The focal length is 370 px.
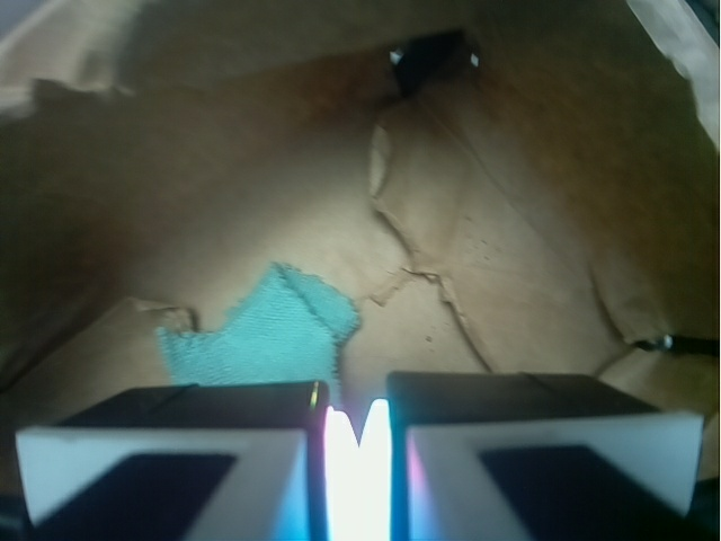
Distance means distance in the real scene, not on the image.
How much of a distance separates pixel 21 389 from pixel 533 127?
272mm

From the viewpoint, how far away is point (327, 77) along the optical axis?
160 mm

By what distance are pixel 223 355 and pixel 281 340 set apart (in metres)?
0.027

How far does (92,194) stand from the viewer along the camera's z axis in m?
0.139

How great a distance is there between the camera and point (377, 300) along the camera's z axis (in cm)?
17.4

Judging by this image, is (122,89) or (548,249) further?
(548,249)

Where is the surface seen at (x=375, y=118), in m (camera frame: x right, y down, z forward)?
(0.017, -0.080, 0.188)

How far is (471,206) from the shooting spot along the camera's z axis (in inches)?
7.05

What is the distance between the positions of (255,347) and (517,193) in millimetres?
143

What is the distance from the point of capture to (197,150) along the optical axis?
6.12 inches

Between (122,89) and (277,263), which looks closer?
(122,89)

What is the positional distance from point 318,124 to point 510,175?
0.096 m

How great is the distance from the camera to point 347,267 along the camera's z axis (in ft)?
0.587

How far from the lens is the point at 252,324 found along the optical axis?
172 mm

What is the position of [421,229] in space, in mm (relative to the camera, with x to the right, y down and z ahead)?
(37, -21, 173)

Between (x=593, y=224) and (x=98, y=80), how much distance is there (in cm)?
19.7

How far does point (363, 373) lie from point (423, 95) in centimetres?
13.8

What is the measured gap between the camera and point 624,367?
156 mm

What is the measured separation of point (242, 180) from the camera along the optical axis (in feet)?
0.589

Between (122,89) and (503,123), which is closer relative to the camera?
(122,89)

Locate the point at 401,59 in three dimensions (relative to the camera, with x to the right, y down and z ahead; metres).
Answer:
(0.028, -0.103, 0.173)
